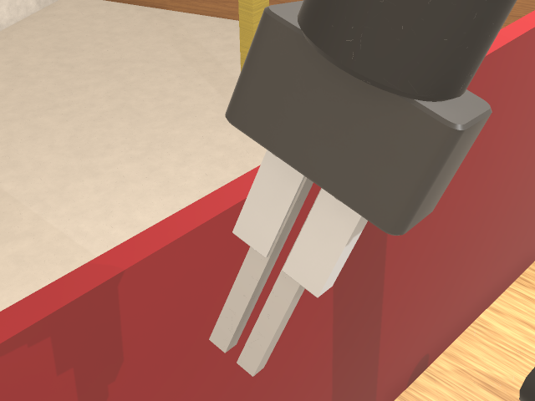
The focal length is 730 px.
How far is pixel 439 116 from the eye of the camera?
26.6 centimetres

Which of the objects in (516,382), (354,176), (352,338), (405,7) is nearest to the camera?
(405,7)

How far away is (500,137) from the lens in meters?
0.71

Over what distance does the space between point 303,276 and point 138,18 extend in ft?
12.32

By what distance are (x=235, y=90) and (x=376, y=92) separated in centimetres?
6.7

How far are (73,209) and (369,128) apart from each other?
228.4 cm

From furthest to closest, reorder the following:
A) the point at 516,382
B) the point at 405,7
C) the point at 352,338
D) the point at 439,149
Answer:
the point at 516,382
the point at 352,338
the point at 439,149
the point at 405,7

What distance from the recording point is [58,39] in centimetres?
366.6

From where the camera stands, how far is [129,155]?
2739 mm

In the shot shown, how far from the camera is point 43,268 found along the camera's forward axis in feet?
7.24

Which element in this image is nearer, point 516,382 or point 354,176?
point 354,176

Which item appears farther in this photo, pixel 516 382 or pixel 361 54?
pixel 516 382

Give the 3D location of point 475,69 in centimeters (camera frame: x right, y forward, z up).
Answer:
(7.8, 27.5, 4.9)

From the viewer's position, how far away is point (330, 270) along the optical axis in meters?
0.33

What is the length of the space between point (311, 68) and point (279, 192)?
0.222 feet

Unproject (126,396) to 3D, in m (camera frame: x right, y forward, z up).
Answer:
(-0.084, 0.436, -0.117)

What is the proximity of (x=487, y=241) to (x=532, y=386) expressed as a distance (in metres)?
0.20

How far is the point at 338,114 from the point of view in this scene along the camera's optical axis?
288 mm

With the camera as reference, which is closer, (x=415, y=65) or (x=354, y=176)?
(x=415, y=65)

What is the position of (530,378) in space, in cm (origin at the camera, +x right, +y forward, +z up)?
(23.0, 63.9, -15.6)

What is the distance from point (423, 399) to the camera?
78.5 cm

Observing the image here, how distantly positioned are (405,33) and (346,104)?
0.04 metres

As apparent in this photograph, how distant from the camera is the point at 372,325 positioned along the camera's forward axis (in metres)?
0.66
